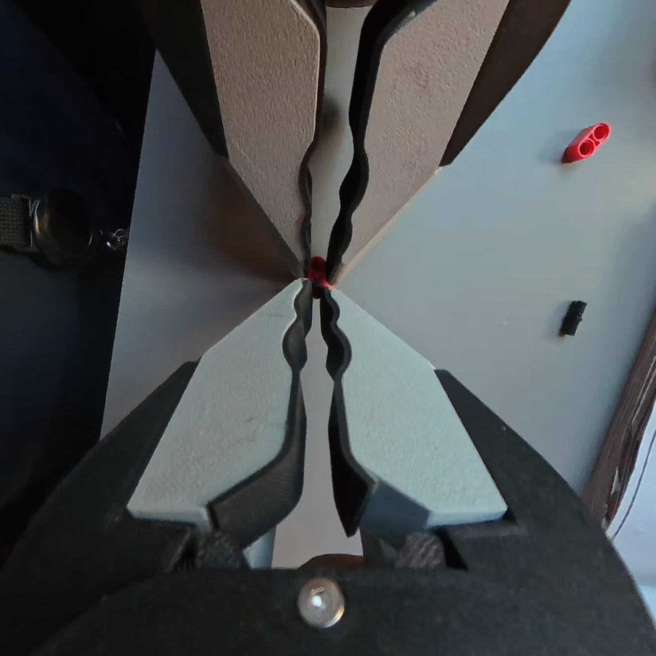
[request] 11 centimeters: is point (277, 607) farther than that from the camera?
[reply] no
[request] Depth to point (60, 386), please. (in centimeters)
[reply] 17.3 centimeters
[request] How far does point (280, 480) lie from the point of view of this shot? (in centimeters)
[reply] 7.0 centimeters
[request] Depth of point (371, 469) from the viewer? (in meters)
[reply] 0.071 meters
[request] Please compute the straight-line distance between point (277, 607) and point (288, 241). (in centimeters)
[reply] 10.5 centimeters
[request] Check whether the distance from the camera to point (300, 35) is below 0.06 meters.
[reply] no
